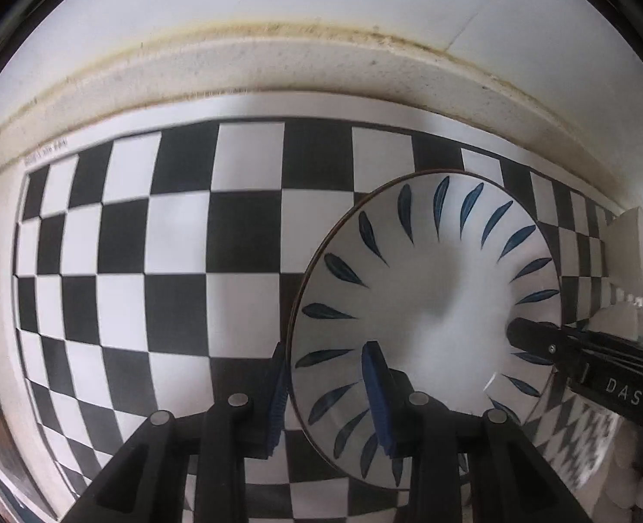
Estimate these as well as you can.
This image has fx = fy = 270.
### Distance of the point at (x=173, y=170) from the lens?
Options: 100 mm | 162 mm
162 mm

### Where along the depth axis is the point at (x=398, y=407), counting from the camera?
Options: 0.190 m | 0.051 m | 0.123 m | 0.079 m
0.079 m

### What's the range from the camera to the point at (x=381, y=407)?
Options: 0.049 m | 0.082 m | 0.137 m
0.082 m

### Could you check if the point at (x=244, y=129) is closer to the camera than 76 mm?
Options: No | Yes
No

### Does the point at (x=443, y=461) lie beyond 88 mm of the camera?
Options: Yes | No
No

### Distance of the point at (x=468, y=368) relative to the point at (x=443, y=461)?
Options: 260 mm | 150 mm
150 mm

